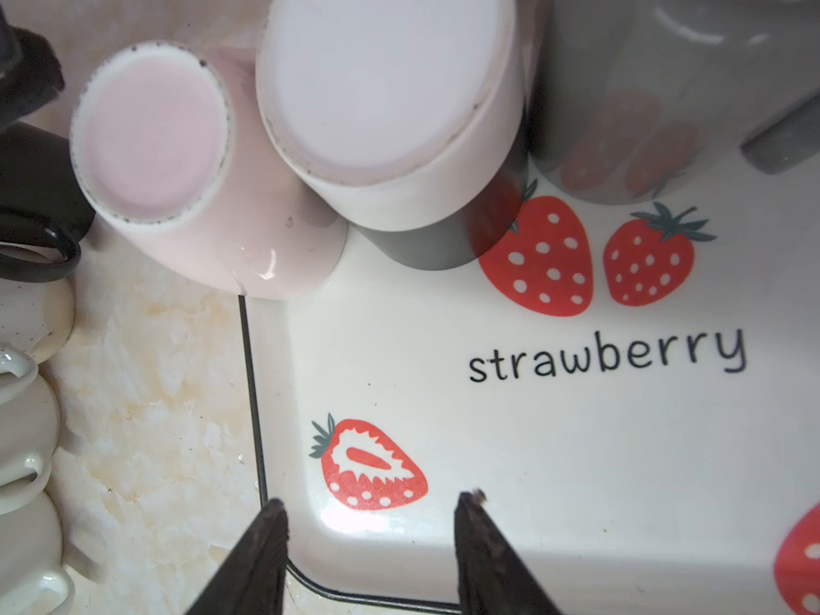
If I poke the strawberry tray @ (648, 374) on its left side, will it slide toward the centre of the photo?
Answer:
no
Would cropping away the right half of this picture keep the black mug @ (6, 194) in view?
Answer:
yes
